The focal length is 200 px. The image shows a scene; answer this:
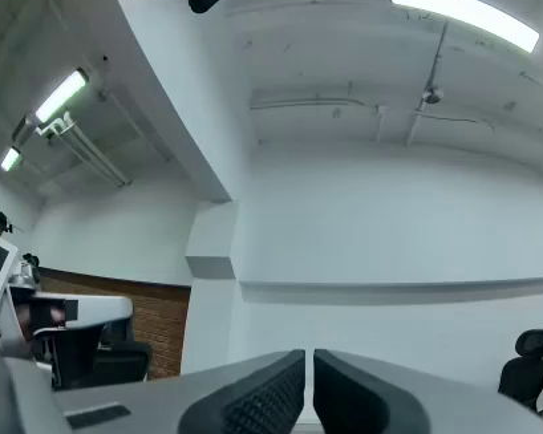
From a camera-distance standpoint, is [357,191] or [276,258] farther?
[357,191]

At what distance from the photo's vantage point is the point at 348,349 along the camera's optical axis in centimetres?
123.1

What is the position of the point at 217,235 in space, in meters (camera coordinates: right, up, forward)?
(-0.446, -0.145, 1.649)

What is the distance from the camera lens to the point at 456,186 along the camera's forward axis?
61.33 inches

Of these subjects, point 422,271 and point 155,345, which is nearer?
point 422,271

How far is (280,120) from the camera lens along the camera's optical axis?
2164mm

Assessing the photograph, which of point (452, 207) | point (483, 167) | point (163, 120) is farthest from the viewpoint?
point (483, 167)

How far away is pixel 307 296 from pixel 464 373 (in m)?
1.506

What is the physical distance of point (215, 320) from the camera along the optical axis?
1440 mm

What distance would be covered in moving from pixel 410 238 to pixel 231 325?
161.7 cm

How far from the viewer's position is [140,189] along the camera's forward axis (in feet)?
8.802

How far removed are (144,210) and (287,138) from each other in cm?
194.6

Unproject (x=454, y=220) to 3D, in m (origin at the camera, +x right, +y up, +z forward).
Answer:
(1.646, 0.026, 1.382)

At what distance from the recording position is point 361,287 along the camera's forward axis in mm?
1459

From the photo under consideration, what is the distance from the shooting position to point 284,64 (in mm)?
1828

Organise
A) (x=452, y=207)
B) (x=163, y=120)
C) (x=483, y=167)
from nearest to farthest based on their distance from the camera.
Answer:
1. (x=163, y=120)
2. (x=452, y=207)
3. (x=483, y=167)

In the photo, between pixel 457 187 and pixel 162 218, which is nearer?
pixel 457 187

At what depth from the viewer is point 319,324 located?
1391 mm

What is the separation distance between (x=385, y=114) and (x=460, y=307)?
1973 mm

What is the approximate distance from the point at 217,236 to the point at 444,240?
6.313 ft

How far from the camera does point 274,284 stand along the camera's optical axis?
5.112ft

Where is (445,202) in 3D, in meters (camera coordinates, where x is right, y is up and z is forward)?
(1.630, 0.202, 1.499)

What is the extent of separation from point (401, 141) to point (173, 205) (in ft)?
8.936
